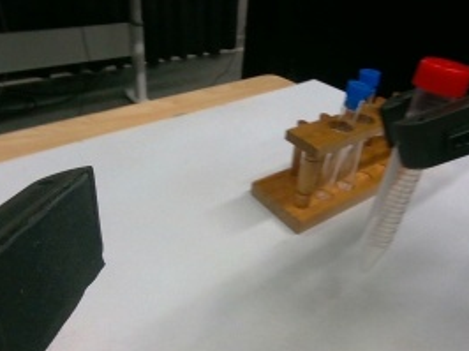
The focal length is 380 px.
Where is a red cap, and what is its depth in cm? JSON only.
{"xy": [443, 74], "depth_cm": 16.2}
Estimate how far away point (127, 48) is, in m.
1.784
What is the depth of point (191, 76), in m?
2.310
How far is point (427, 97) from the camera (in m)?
0.170
